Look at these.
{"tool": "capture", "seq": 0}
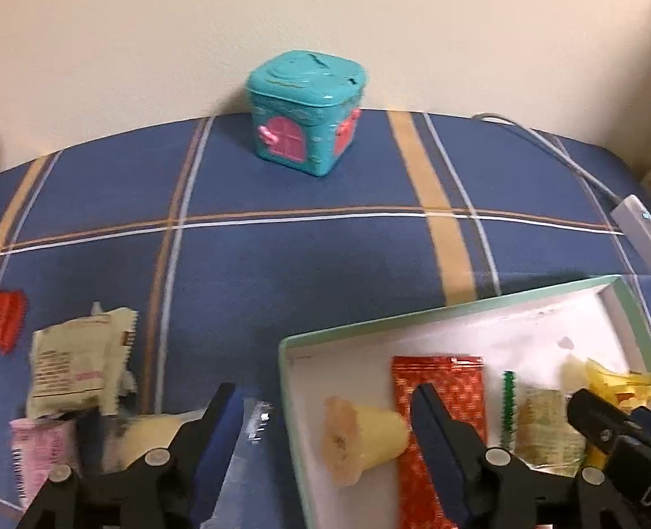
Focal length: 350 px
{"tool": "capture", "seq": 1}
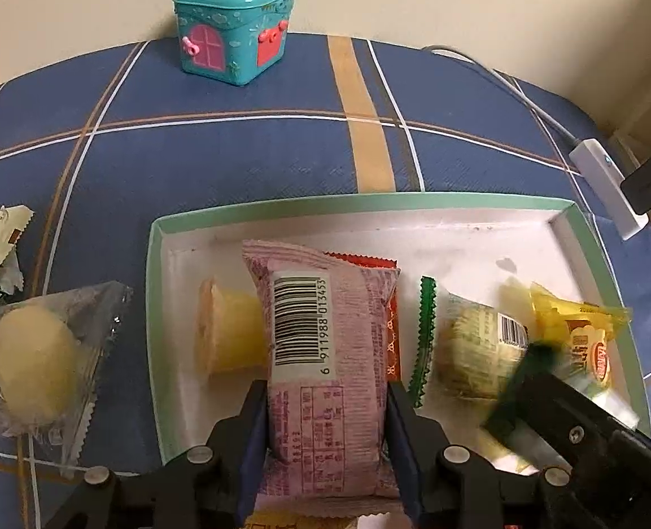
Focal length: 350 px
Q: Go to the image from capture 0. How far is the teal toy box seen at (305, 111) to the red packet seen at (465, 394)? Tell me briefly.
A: Just about 8.6 inches.
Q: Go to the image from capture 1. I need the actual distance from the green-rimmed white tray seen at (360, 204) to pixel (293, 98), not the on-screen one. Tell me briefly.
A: Around 5.1 inches, point to point.
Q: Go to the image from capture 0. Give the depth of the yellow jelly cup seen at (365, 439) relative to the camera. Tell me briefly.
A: 5.7 inches from the camera.
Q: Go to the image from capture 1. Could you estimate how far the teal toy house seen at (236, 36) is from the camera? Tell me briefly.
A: About 8.2 inches.
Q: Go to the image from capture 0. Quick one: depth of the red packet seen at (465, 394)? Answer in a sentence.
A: I'd estimate 7.3 inches.
